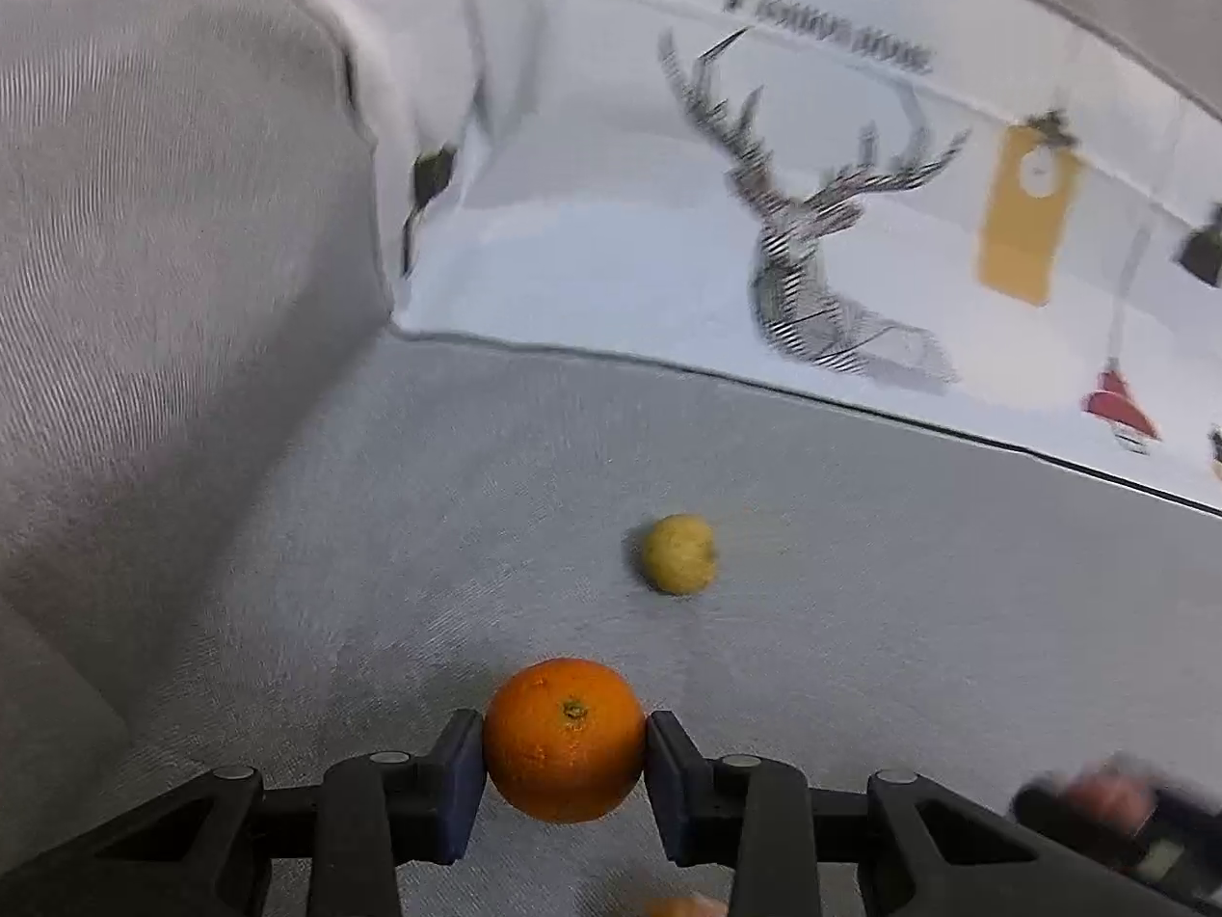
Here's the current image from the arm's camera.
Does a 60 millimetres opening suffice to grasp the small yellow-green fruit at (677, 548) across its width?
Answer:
yes
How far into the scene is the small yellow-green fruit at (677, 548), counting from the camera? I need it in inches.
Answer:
~9.5 inches
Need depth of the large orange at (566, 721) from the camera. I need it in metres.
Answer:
~0.142 metres
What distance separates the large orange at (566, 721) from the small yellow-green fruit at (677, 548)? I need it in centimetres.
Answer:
~11.3 centimetres
